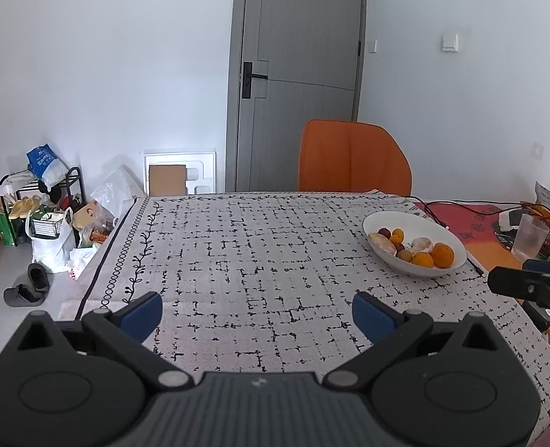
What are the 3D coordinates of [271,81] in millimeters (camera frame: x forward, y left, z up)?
(1652, 15, 884)

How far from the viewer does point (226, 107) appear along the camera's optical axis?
1.668 meters

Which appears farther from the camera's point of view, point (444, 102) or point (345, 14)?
point (345, 14)

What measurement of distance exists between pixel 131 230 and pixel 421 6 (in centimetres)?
162.1

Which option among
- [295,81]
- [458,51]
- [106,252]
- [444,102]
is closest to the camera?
[106,252]

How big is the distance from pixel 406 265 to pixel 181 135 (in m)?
1.629

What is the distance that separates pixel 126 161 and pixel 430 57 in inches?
73.63

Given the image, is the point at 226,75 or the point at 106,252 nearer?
the point at 106,252

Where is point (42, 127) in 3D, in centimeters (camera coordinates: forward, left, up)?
(139.1, 154.9, 65.6)

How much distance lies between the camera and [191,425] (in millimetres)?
43

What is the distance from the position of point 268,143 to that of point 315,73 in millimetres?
566

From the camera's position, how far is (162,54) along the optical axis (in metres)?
1.430

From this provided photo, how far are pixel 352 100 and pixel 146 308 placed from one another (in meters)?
2.011

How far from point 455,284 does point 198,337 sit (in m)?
0.408

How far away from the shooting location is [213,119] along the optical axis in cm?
168.8

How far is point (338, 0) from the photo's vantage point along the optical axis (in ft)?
4.808

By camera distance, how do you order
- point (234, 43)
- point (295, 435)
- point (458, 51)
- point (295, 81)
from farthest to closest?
1. point (295, 81)
2. point (234, 43)
3. point (458, 51)
4. point (295, 435)

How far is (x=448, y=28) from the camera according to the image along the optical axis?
916mm

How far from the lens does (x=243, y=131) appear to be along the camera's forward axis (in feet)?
5.786

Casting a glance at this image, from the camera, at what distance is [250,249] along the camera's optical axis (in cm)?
45.4

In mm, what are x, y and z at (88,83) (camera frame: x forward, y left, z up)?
(1377, 1151, 886)

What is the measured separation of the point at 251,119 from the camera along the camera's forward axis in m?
1.736

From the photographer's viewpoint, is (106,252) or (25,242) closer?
(106,252)
